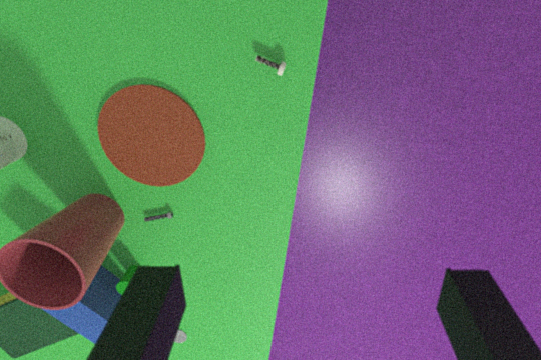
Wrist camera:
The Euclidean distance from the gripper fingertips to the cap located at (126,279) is 34.2 cm.
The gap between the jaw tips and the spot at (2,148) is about 34.3 cm.
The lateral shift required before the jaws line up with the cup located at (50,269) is 23.2 cm left.
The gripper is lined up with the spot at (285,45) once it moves 1.6 cm left and 3.7 cm up.
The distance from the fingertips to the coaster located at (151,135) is 27.9 cm.
